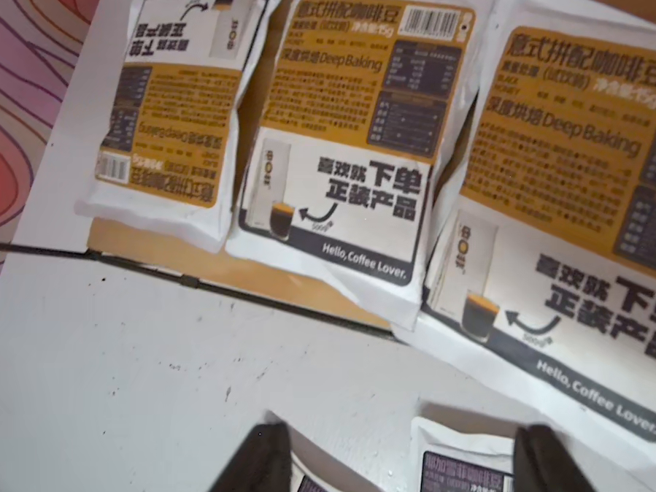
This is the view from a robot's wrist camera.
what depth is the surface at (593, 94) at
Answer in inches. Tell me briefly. I'd estimate 5.1 inches.
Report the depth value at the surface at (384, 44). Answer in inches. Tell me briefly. Depth: 6.9 inches.
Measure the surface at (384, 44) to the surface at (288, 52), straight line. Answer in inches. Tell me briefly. Roughly 1.7 inches in a straight line.
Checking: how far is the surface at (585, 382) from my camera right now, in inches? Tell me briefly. 5.1 inches or so.
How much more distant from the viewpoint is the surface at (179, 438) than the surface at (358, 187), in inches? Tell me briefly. by 10.7 inches
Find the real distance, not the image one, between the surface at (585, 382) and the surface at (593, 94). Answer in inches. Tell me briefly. About 3.0 inches apart.
